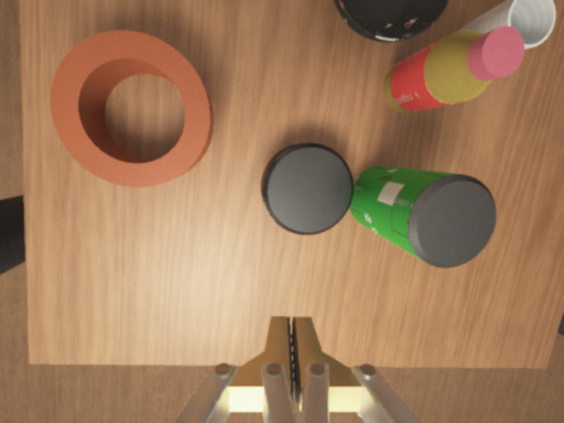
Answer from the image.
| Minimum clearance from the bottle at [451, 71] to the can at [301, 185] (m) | 0.076 |
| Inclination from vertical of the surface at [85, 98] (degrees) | 0 |
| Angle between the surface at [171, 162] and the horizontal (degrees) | 0 |
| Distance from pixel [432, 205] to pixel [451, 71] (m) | 0.099 |
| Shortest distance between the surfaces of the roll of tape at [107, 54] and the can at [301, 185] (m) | 0.056 |
